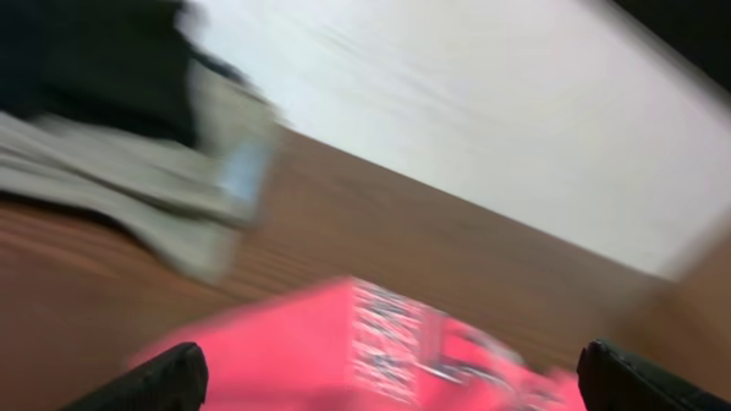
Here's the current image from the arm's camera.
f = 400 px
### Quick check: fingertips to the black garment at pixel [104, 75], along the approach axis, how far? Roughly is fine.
0.22 m

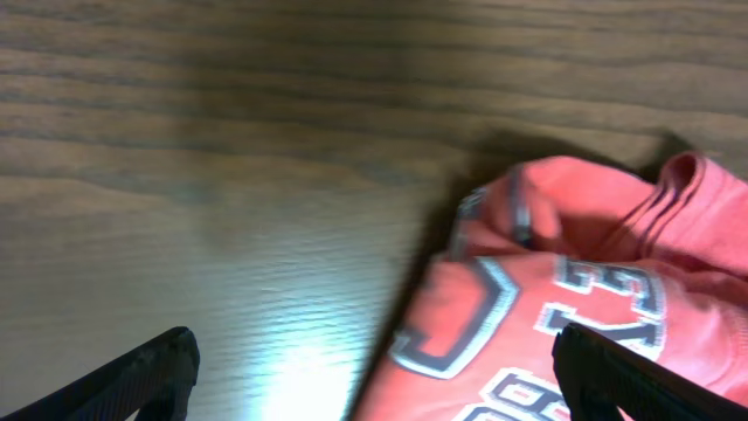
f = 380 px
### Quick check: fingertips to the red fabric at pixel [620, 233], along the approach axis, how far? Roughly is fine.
0.09 m

